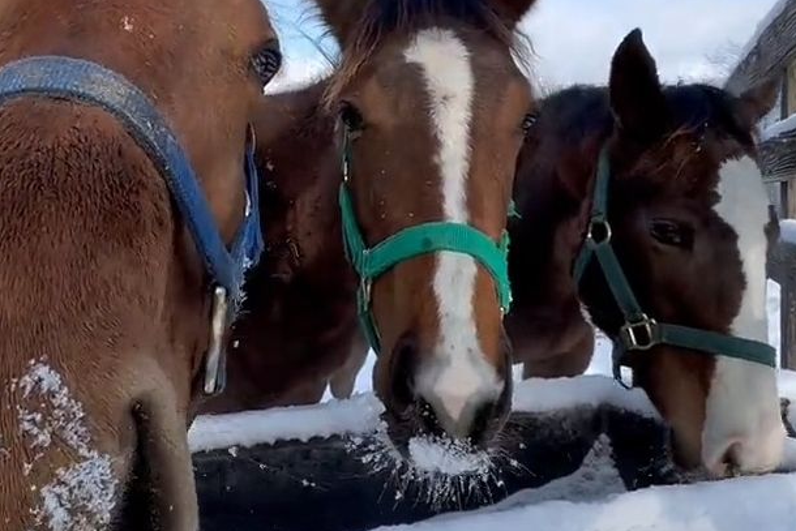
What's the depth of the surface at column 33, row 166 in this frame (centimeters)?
64.3 cm
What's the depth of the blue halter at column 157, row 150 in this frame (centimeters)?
70.0 cm
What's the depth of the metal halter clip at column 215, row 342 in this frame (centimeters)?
79.4 cm
